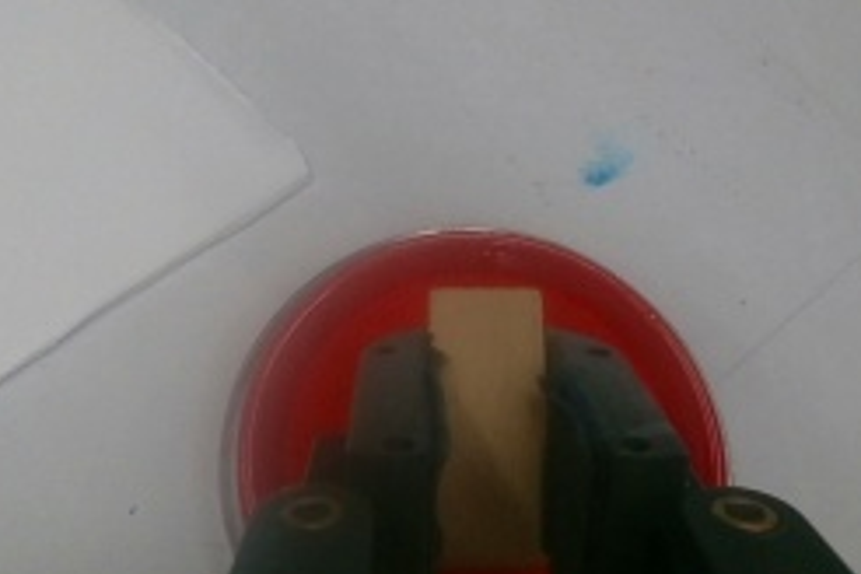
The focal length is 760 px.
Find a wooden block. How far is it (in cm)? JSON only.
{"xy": [481, 320], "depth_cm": 9.9}
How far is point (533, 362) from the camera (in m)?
0.097
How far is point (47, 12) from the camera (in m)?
0.153
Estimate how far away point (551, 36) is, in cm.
16.3
